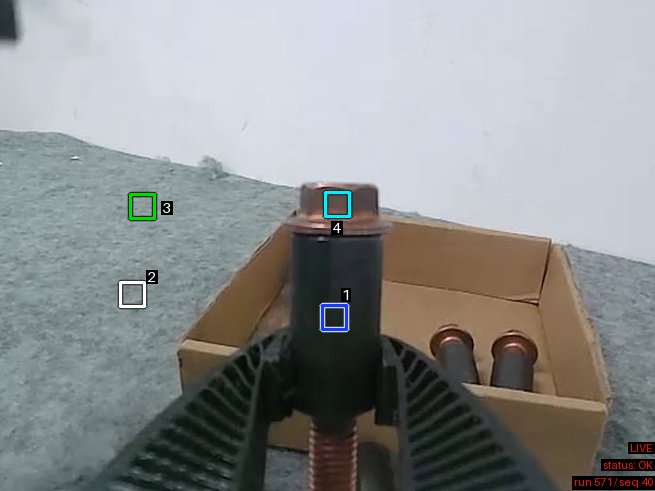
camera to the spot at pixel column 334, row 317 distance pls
111mm
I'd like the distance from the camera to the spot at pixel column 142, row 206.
462mm
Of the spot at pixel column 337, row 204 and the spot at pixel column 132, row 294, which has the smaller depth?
The spot at pixel column 337, row 204
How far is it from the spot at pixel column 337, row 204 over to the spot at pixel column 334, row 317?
22mm
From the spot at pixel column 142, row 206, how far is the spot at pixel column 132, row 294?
138mm
